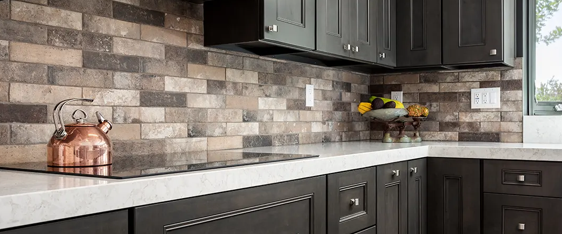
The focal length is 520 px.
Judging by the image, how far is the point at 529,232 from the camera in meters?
2.64

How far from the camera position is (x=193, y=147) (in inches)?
87.0

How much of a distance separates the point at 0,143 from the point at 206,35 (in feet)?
3.21

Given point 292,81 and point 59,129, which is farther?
point 292,81

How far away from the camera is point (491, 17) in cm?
303

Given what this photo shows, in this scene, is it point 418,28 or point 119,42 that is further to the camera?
point 418,28

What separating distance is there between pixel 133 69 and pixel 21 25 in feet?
1.45

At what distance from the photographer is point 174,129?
6.99 feet

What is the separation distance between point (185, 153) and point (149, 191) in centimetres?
86

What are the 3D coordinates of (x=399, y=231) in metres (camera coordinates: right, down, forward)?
(0.58, 0.56, 2.56)

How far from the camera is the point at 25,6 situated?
1619mm

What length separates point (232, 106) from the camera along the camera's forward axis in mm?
2436

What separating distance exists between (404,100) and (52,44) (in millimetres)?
2513

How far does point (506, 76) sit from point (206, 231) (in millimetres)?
2571

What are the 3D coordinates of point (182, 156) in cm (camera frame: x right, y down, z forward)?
(-35, 14, 186)

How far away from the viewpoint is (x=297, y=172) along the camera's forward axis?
1.71 m

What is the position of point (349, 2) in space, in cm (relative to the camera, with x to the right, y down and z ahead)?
(35, -59, 271)

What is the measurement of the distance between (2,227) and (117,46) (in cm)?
110

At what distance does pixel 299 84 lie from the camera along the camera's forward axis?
293 cm

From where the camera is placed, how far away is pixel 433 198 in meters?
2.85

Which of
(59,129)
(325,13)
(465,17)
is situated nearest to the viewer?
(59,129)

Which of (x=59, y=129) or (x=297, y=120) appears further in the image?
(x=297, y=120)

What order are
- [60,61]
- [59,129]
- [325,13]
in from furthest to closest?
[325,13] > [60,61] > [59,129]
